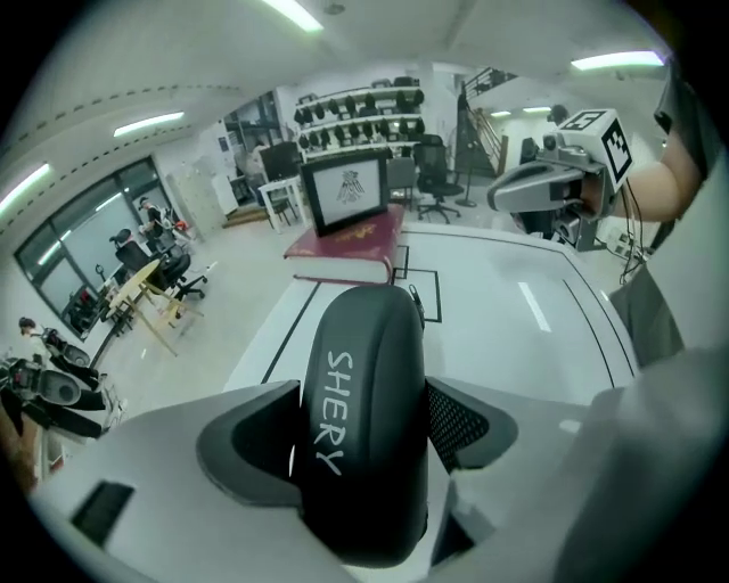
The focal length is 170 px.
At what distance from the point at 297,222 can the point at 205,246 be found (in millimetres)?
2174

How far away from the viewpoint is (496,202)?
136 millimetres

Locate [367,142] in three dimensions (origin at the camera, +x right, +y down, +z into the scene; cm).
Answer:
(8.1, -217.8, 202.8)

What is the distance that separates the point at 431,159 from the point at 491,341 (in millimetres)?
2433

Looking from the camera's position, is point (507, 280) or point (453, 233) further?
point (453, 233)

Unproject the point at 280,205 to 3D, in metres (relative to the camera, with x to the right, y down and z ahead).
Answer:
(-1.328, -1.431, 2.492)

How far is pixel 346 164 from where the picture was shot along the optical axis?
22.7 cm

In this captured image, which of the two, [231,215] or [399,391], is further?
[231,215]

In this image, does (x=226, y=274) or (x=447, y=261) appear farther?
(x=226, y=274)

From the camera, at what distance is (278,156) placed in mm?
1711

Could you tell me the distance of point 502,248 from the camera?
0.280 meters

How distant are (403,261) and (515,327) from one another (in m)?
0.187

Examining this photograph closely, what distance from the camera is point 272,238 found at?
2.365m

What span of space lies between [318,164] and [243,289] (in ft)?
5.999

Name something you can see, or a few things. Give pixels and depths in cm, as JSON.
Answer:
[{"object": "case", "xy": [366, 387], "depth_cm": 7.5}]

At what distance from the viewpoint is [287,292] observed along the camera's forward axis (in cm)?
25.4

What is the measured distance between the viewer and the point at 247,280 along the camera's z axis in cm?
169.3

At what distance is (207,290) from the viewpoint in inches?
65.51
